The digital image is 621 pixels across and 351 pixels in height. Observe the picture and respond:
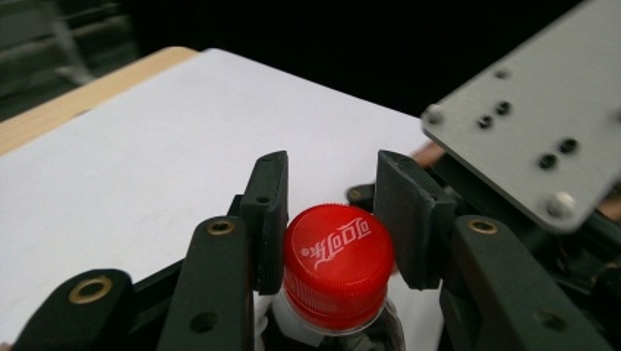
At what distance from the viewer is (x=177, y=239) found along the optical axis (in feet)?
1.020

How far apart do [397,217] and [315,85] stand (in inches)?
18.48

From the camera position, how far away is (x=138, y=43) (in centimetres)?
133.0

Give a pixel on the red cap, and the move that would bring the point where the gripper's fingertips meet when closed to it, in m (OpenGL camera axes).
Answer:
(337, 263), offset (-0.003, -0.022, 0.025)

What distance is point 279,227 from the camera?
8.6cm

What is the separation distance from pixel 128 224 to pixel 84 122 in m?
0.195

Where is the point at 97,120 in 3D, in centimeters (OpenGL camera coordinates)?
(-28.5, 7.4, -42.1)

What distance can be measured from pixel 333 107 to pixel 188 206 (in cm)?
26.7

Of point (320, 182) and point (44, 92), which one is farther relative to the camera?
point (44, 92)

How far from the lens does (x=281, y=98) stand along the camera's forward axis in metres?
0.498

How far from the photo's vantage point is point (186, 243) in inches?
12.14

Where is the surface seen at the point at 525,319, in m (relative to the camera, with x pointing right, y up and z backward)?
(0.034, -0.023, -0.050)

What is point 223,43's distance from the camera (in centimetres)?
121.4

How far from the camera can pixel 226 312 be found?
0.052m

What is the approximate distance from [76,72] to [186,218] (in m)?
1.547

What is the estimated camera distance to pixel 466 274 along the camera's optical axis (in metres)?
0.066

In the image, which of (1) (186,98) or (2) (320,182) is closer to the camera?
(2) (320,182)

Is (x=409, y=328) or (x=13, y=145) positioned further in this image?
(x=13, y=145)
